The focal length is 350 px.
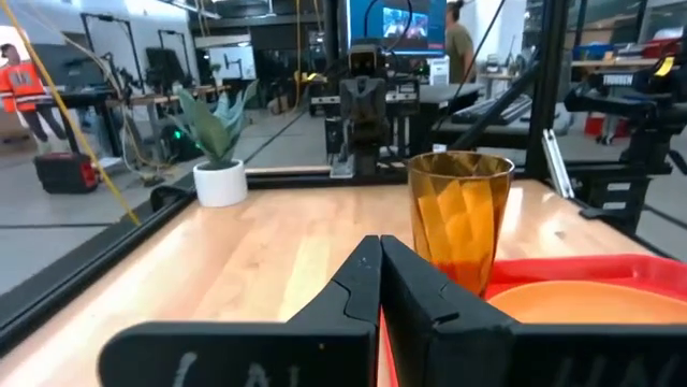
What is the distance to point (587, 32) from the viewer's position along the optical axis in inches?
191.21

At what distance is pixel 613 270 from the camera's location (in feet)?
1.299

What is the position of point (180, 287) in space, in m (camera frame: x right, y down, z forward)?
(-0.203, 0.111, 0.423)

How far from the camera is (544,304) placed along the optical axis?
0.329 metres

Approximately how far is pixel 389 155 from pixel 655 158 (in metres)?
0.550

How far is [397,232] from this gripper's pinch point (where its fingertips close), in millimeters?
435

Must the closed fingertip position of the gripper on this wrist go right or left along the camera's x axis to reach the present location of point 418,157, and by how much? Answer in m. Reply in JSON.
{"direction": "right", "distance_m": 0.055}

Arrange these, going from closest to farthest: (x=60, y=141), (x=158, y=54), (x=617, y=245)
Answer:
1. (x=617, y=245)
2. (x=60, y=141)
3. (x=158, y=54)

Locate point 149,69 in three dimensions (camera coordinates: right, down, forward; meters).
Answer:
(-2.616, -1.693, 4.581)

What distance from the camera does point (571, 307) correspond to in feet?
1.075

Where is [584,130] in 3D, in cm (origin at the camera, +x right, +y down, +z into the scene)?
(328.9, -91.4, 475.8)

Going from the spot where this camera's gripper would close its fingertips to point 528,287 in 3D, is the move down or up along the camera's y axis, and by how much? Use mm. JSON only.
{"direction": "down", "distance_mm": 69}

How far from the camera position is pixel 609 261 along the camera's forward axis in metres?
0.398

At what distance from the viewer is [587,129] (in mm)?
4713

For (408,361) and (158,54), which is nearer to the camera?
(408,361)

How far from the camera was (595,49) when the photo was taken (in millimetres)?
4790

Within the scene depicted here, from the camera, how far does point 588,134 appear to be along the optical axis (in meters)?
4.667

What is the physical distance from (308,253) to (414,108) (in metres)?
0.293

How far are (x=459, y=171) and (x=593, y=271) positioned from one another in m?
0.220

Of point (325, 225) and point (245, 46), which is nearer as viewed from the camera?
point (325, 225)

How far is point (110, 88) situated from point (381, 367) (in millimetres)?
4795

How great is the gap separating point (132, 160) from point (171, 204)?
4.052 meters

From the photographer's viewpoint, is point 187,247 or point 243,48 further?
point 243,48

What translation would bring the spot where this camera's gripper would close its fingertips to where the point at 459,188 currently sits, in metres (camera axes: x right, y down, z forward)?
(0.078, -0.025, 0.159)

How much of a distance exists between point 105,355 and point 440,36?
5.553 feet

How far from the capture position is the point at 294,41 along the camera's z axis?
5011 mm

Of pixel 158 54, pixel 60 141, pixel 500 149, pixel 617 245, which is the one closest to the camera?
pixel 617 245
